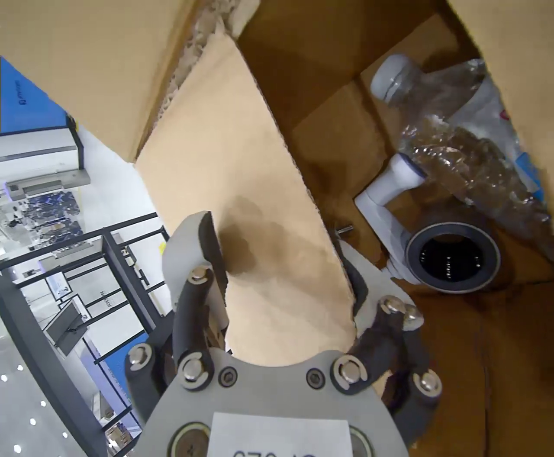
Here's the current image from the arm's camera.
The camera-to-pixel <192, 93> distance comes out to 120 mm.
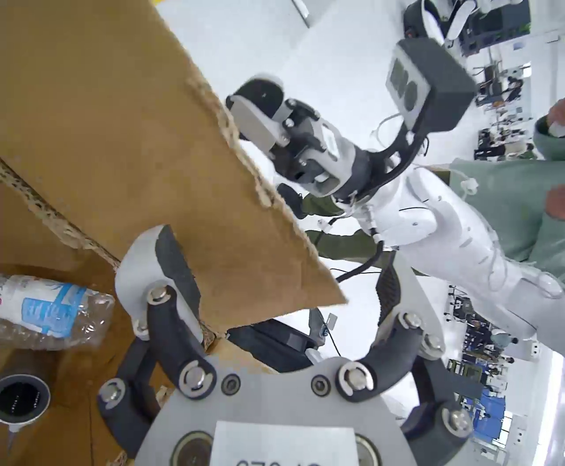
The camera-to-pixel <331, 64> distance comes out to 1483 mm.
